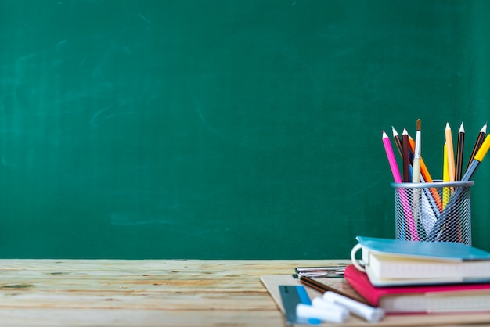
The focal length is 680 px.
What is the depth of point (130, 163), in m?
0.926
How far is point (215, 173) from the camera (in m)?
0.923
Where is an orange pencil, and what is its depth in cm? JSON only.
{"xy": [426, 176], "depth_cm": 80.8}
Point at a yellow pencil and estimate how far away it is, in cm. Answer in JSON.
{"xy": [445, 177], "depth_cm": 81.2}
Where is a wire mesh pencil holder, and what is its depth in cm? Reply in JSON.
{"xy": [433, 211], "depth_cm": 76.8}
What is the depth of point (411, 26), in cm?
92.1
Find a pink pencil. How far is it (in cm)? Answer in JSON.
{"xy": [399, 189], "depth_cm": 79.6}
